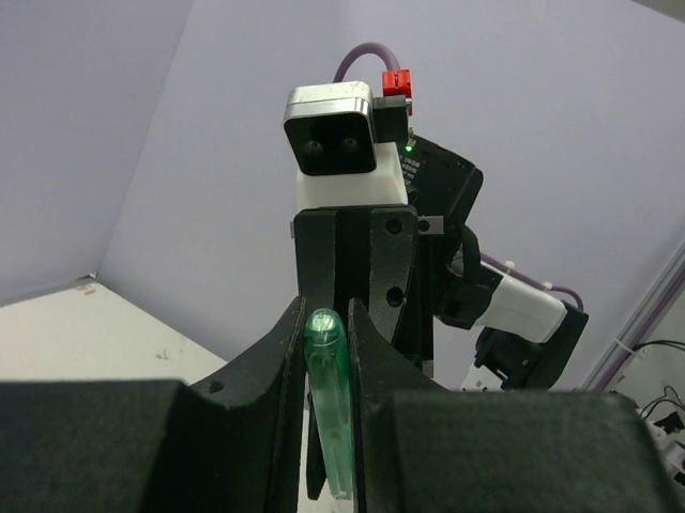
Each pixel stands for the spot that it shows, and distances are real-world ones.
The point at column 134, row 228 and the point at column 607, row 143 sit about 97.4cm from each other.
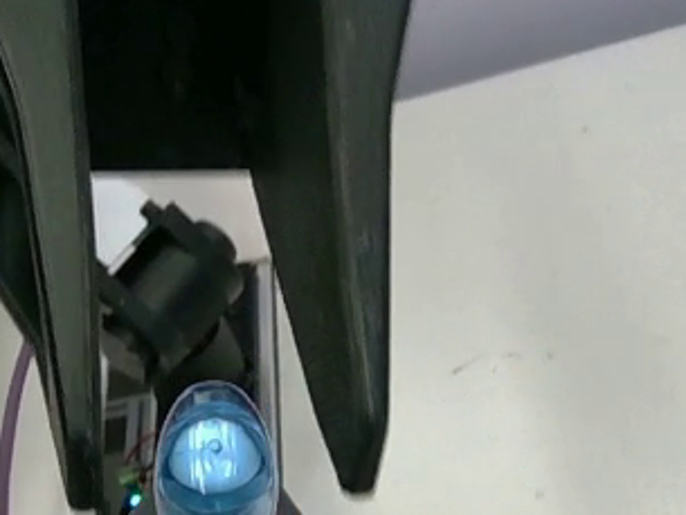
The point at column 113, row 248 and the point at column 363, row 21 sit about 38.0cm from each other.
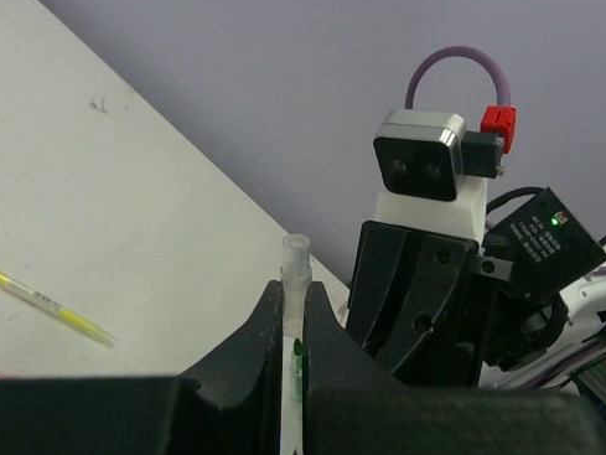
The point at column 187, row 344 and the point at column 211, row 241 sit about 16.4cm from each other.
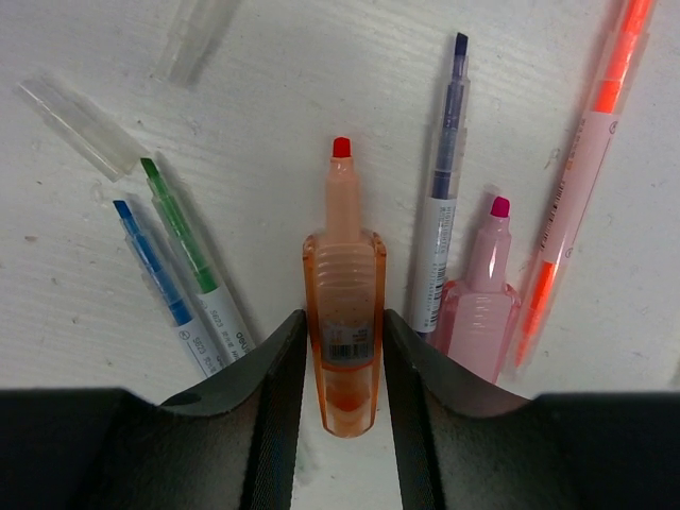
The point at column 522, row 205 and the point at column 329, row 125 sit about 6.8cm from each other.
